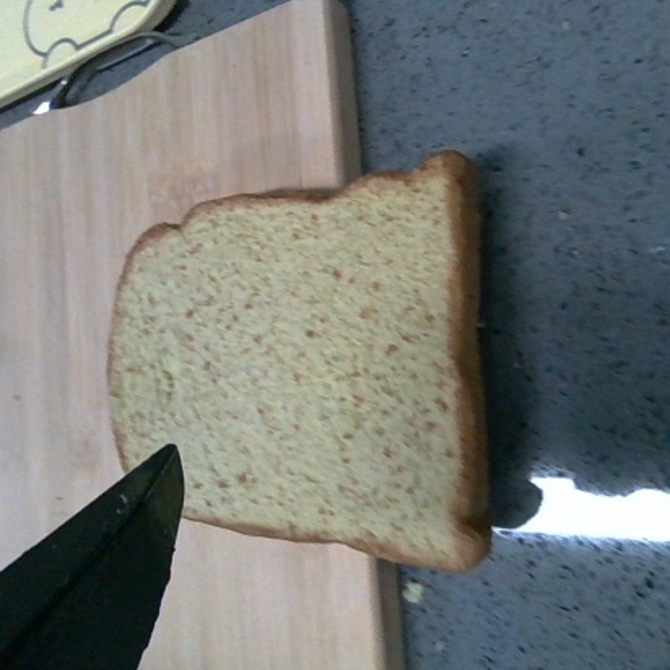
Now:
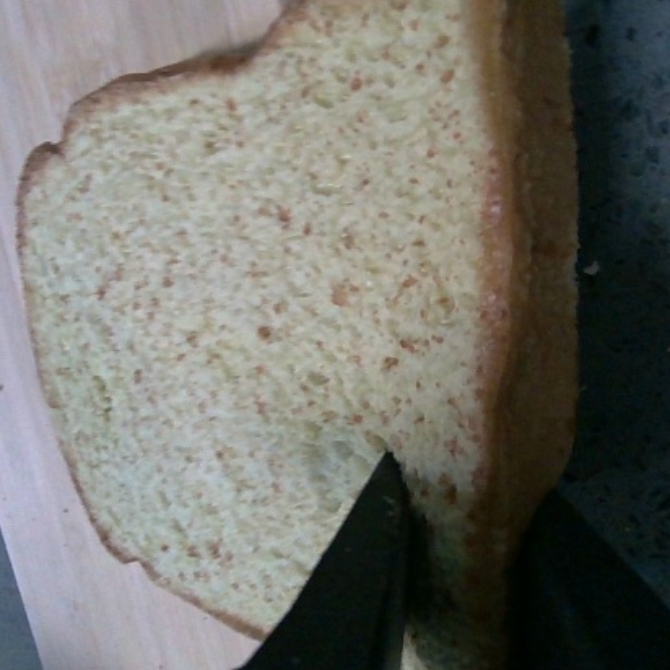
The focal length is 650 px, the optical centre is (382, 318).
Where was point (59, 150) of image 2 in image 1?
[179, 227]
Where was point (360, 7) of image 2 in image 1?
[396, 187]
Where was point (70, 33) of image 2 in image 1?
[180, 158]
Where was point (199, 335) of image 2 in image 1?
[263, 337]
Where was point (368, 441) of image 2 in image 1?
[368, 390]
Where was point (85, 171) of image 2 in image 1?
[198, 241]
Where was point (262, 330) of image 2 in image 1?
[309, 332]
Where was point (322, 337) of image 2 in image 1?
[349, 334]
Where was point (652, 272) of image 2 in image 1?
[510, 328]
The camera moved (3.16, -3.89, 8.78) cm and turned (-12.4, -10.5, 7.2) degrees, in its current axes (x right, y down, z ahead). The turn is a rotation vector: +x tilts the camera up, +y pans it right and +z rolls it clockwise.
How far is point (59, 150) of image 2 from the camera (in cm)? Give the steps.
Match in image 1: (179, 227)
Lens distortion: small
With the camera's turn undone = (179, 227) rotated by (12.4, 10.5, -7.2) degrees = (279, 103)
Parallax in x = 279 − 59 = 220 px
Pixels from centre = 279 − 382 = -103 px
Depth = (focal length × move right − pixels from centre × move ahead) ÷ parallax = (650 × 3.16 − (-103) × 8.78) ÷ 220 = (2054 − (-904.34)) ÷ 220 = 2958.34 ÷ 220 = 13.4 cm
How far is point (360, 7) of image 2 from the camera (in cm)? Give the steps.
Match in image 1: (396, 187)
Lens distortion: small
With the camera's turn undone = (396, 187) rotated by (12.4, 10.5, -7.2) degrees = (495, 18)
Parallax in x = 495 − 360 = 135 px
Pixels from centre = 495 − 382 = 113 px
Depth = (focal length × move right − pixels from centre × move ahead) ÷ parallax = (650 × 3.16 − 113 × 8.78) ÷ 135 = (2054 − 992.14) ÷ 135 = 1061.86 ÷ 135 = 7.9 cm
